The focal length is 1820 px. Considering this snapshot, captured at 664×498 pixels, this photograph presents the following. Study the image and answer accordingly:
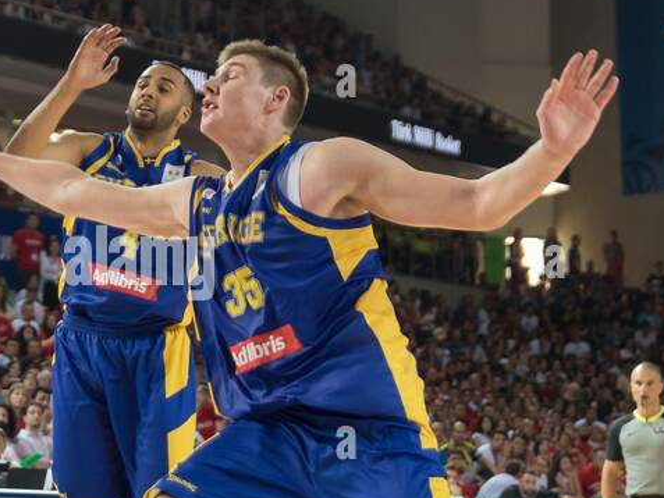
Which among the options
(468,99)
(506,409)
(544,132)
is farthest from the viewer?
(468,99)

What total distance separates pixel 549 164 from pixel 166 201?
1.34m

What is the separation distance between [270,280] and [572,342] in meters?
28.6

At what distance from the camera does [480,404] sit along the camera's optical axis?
26.5m

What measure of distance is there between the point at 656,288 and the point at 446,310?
570 centimetres

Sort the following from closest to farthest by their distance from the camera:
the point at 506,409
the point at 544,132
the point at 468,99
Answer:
the point at 544,132 < the point at 506,409 < the point at 468,99

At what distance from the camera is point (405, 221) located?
485cm

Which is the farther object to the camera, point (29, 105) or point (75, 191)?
point (29, 105)

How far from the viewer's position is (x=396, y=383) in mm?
5027

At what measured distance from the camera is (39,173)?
522cm

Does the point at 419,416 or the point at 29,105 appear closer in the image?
the point at 419,416

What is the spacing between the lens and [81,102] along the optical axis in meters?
30.4

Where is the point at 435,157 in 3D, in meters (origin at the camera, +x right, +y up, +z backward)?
(1.88, 1.67, -34.06)

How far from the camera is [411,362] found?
5.17 meters

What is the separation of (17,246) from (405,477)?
20937 mm

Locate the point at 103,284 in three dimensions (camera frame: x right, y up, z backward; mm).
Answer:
(-913, -141, -7254)

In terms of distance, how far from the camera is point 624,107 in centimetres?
4047

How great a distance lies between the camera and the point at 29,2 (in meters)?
28.4

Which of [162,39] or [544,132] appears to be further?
[162,39]

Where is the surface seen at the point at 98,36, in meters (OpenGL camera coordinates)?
(-0.88, 0.80, -6.83)

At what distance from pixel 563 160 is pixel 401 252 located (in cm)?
2985

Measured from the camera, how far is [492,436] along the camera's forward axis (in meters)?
24.1

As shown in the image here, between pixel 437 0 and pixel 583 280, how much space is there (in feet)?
22.0
